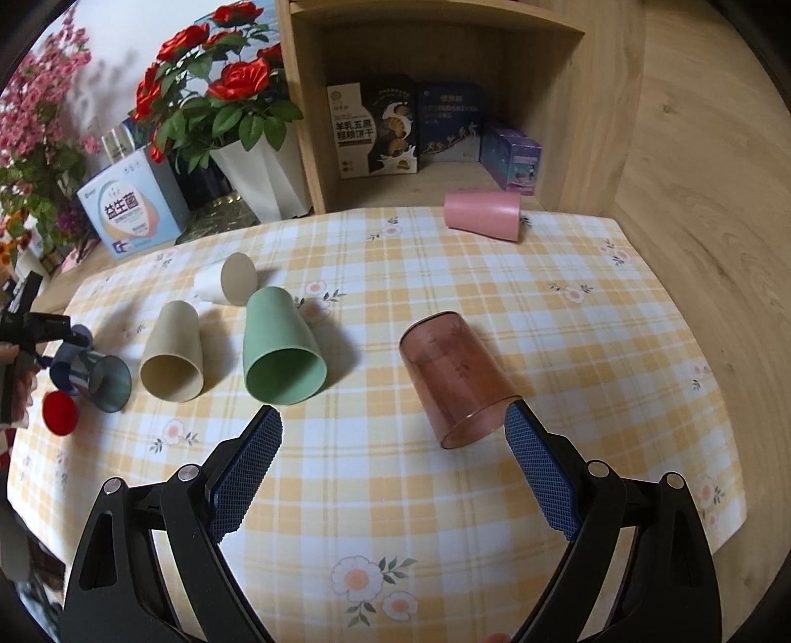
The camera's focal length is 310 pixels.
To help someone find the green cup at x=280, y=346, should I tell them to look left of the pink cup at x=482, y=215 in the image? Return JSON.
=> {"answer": "yes"}
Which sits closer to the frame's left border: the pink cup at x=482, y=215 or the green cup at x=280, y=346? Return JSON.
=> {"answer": "the green cup"}
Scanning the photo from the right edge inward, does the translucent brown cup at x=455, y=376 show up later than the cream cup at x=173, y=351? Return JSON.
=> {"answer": "no"}
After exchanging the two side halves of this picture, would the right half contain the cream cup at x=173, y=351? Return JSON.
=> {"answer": "yes"}
